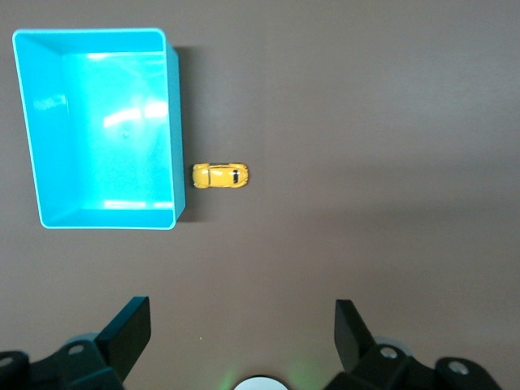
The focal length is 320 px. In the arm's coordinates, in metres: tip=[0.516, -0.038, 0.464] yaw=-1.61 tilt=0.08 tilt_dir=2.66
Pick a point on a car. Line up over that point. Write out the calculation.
Car: pixel (219, 175)
Going straight down, the gripper lands at: (265, 191)
Error right in the image ≈ -0.085 m
Error up in the image ≈ 0.036 m
Image right, in the arm's axes = (cos(yaw), sin(yaw)) = (cos(-1.61), sin(-1.61)) = (-0.039, -0.999)
Image up, in the arm's axes = (-sin(yaw), cos(yaw)) = (0.999, -0.039)
Move = error right × image right + error up × image up = -0.085 × (-0.039, -0.999) + 0.036 × (0.999, -0.039) = (0.039, 0.084) m
Target = tip + move = (0.516, -0.038) + (0.039, 0.084) = (0.555, 0.046) m
Distance to move = √(0.039² + 0.084²) = 0.093 m
Lined up to begin with (within 0.02 m)? 0.093 ≥ 0.02, so no
